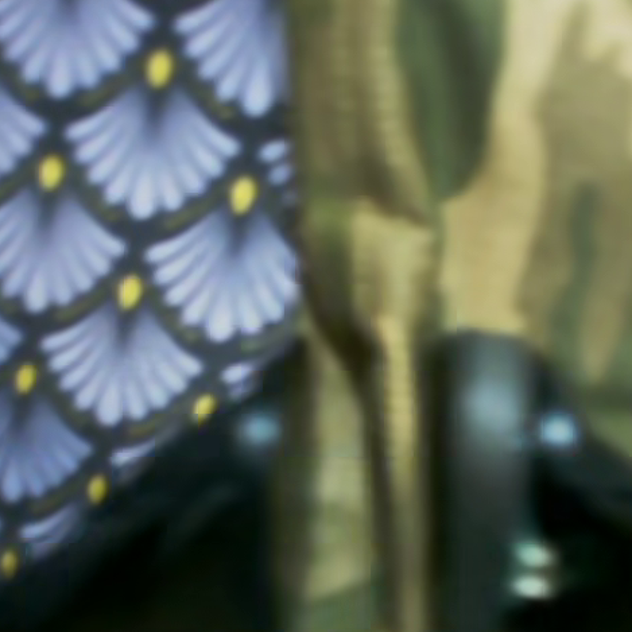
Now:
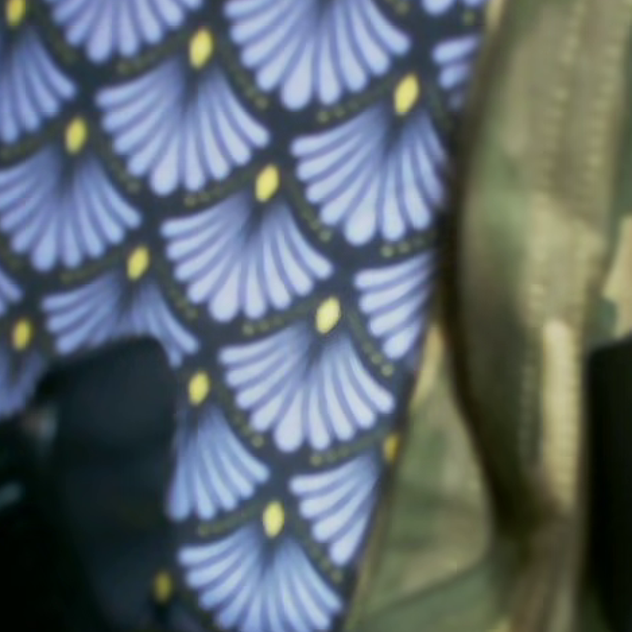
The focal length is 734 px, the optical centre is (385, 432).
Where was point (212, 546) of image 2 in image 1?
hidden
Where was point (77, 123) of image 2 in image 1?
out of view
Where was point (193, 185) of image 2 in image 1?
[60, 299]
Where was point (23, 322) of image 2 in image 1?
out of view
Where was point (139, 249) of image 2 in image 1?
[21, 364]
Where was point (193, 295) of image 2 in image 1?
[76, 401]
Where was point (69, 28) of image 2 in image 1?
out of view
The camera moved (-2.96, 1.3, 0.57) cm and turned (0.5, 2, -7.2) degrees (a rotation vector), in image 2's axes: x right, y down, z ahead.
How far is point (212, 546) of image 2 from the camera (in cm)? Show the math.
Same point in image 1: hidden, so can't triangulate
Estimated depth ≈ 14.3 cm
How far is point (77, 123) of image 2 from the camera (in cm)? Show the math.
Same point in image 1: out of view, so can't triangulate
Estimated depth ≈ 13.9 cm
